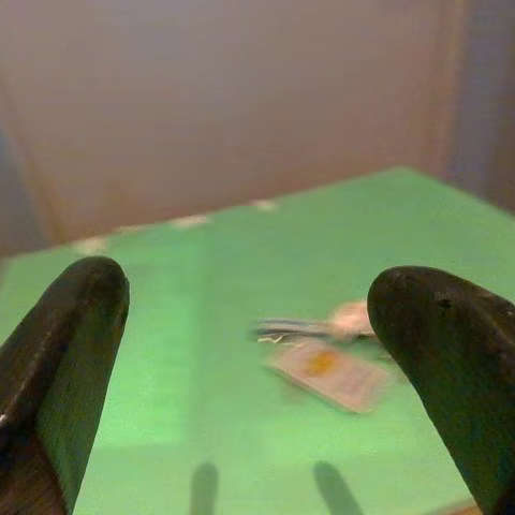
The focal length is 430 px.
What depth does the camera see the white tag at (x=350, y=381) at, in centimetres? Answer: Somewhere near 34.5cm.
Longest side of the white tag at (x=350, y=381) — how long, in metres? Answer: Best guess, 0.090m.
